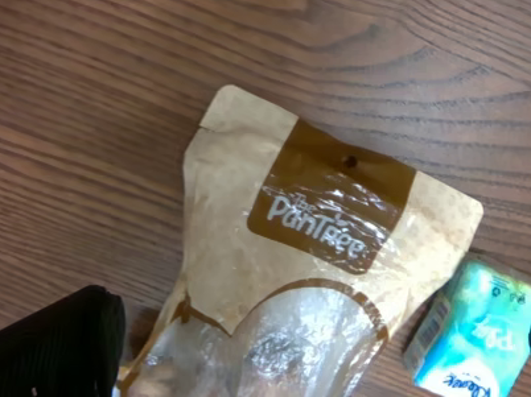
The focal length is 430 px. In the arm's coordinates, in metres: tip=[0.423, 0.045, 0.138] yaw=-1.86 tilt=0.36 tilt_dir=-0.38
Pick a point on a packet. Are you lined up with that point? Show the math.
Packet: at (468, 351)
Spot straight below the gripper: (313, 204)
Error right in the image ≈ 0.083 m
Error up in the image ≈ -0.078 m
Image right, in the arm's axes = (cos(yaw), sin(yaw)) = (cos(-1.86), sin(-1.86)) = (-0.285, -0.958)
Image up, in the arm's axes = (-sin(yaw), cos(yaw)) = (0.958, -0.285)
Move = error right × image right + error up × image up = 0.083 × (-0.285, -0.958) + (-0.078) × (0.958, -0.285) = (-0.098, -0.057) m
Target = tip + move = (0.423, 0.045) + (-0.098, -0.057) = (0.325, -0.012) m
Length of the move = √((-0.098)² + (-0.057)²) = 0.113 m
Lined up (within 0.02 m)? 0.113 ≥ 0.02, so no
